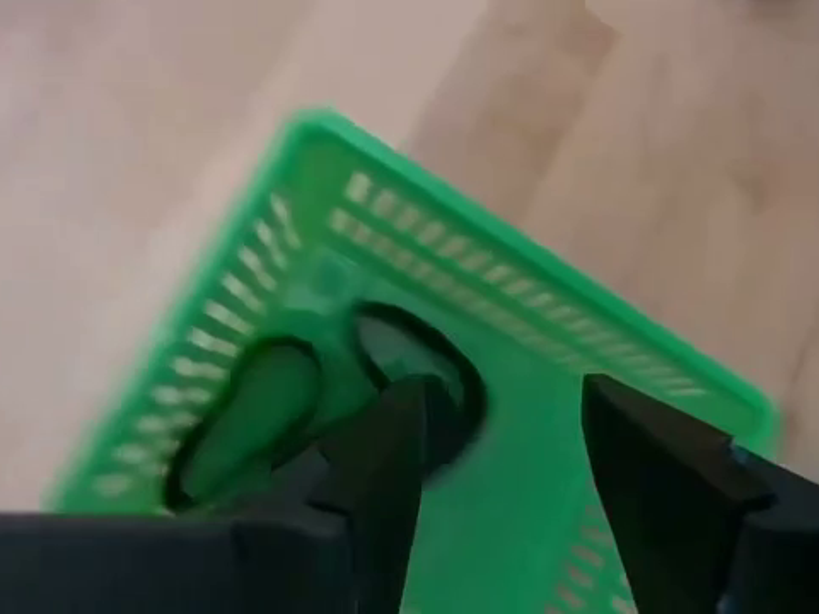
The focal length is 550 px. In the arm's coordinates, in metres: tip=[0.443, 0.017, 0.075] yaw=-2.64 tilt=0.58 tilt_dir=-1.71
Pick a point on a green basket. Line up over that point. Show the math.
Green basket: pixel (352, 231)
Spot straight below the gripper: (401, 395)
Error right in the image ~ -0.021 m
Error up in the image ~ 0.047 m
Image right, in the arm's axes = (cos(yaw), sin(yaw)) = (cos(-2.64), sin(-2.64)) = (-0.877, -0.481)
Image up, in the arm's axes = (-sin(yaw), cos(yaw)) = (0.481, -0.877)
Move = error right * image right + error up * image up = -0.021 * (-0.877, -0.481) + 0.047 * (0.481, -0.877) = (0.041, -0.031) m
New position = tip + move = (0.443, 0.017) + (0.041, -0.031) = (0.484, -0.014) m
Length of the move = sqrt(0.041**2 + (-0.031)**2) = 0.051 m
Already lined up (within 0.02 m)? 0.051 >= 0.02, so no
